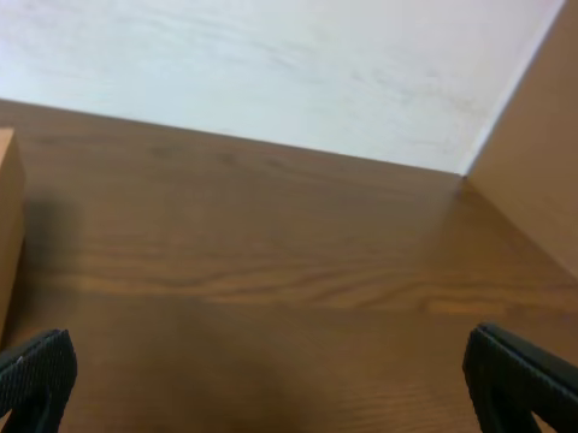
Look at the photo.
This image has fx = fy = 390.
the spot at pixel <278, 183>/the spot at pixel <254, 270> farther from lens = the spot at pixel <278, 183>
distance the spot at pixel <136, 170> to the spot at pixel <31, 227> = 15.0 centimetres
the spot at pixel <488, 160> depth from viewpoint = 72.1 centimetres
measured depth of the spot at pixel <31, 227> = 33.1 centimetres
